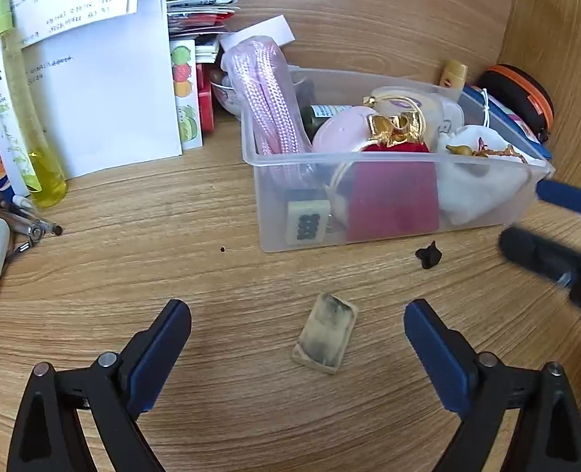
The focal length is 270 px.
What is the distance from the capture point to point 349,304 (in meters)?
0.141

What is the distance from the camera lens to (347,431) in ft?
0.341

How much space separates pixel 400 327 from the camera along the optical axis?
5.62 inches

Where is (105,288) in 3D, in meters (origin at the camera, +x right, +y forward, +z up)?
(-0.118, 0.143, -0.034)

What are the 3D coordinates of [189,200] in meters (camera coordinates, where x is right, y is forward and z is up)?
(-0.078, 0.200, 0.027)

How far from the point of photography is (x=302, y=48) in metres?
0.295

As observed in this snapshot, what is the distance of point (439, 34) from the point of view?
0.298 metres

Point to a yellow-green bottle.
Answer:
(19,117)

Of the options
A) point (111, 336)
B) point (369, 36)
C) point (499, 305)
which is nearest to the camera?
point (111, 336)

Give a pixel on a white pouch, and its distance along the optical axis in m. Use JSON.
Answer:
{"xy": [476, 179], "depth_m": 0.146}

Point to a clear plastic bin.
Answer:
[392,228]

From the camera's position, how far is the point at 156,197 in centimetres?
20.0

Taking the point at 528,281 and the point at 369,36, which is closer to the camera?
the point at 528,281

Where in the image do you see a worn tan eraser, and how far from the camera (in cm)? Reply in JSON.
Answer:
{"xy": [327, 337], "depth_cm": 12.8}

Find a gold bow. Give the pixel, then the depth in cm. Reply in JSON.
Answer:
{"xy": [385, 129], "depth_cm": 16.0}

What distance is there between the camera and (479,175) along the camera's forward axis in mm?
142

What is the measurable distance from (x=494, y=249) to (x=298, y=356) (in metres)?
0.189

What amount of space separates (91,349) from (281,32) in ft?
1.012

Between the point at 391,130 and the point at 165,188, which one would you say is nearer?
the point at 391,130

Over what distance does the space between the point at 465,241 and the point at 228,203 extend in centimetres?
19.3

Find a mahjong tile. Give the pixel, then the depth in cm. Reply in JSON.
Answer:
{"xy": [307, 222], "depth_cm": 15.6}

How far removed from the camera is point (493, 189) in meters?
0.158

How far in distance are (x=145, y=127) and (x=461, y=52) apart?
49.5 centimetres
